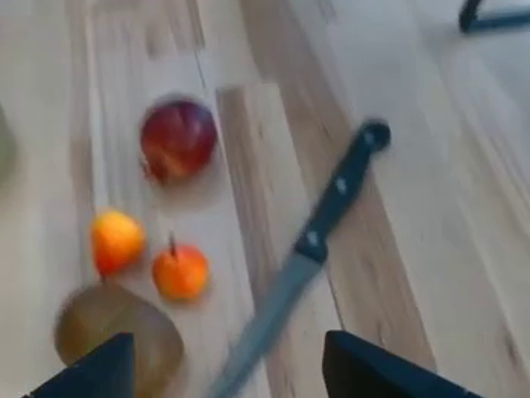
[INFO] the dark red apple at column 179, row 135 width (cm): 4.5
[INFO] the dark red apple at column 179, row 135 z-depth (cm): 28.7
